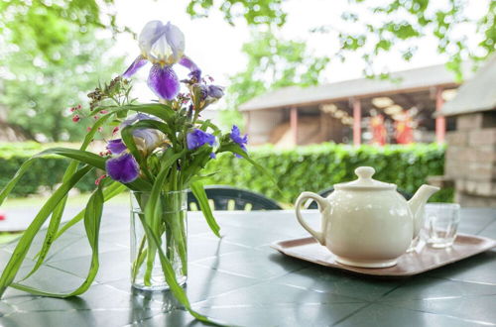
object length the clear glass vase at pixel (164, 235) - 0.14 meters
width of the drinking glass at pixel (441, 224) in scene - 0.06 meters
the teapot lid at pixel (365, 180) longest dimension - 0.10 meters
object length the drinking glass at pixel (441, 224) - 0.08 meters
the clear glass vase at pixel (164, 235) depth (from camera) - 1.01 meters
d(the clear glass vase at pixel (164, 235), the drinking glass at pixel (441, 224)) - 0.57 meters
